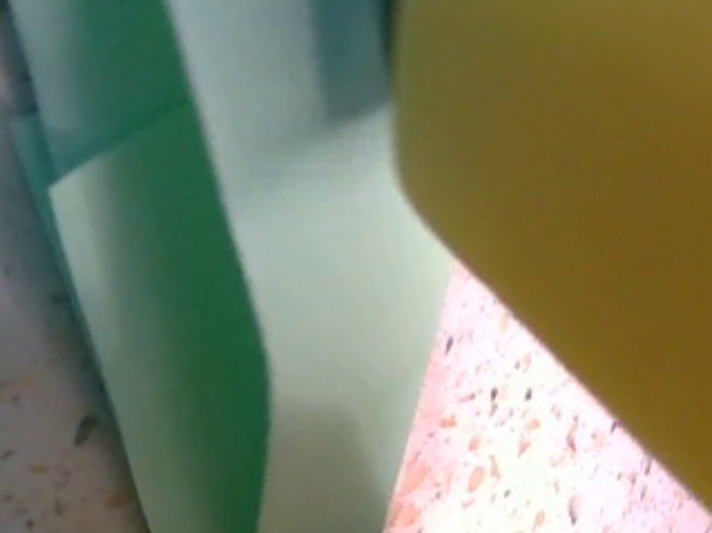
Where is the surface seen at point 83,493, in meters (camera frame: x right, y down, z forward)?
(-0.020, 0.017, 0.065)

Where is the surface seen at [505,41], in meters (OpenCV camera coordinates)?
(0.007, -0.010, 0.040)

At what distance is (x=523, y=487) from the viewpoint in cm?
11.7

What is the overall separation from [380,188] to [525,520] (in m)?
0.069

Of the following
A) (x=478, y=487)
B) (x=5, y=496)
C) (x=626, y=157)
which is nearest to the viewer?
(x=626, y=157)

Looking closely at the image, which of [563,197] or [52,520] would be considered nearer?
[563,197]

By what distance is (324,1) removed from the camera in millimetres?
61

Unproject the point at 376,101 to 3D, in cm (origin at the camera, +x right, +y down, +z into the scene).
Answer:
(0.2, -1.3, 6.7)

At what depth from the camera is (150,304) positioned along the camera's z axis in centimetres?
6.1

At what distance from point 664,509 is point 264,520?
115 millimetres

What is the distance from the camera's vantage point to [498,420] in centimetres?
10.7

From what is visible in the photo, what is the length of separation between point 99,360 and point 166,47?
0.022 m

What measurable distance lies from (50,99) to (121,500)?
1.23 inches

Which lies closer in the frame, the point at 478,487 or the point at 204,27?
the point at 204,27

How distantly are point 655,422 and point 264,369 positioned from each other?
0.113ft

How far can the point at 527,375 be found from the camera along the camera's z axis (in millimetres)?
110

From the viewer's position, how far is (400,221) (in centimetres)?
7.3

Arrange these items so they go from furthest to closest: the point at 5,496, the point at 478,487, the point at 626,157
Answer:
the point at 478,487, the point at 5,496, the point at 626,157

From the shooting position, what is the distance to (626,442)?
5.54 inches

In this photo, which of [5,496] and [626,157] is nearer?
[626,157]

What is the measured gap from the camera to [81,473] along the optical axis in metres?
0.064

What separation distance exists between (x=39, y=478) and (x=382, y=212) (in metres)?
0.033

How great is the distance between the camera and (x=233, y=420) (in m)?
0.068
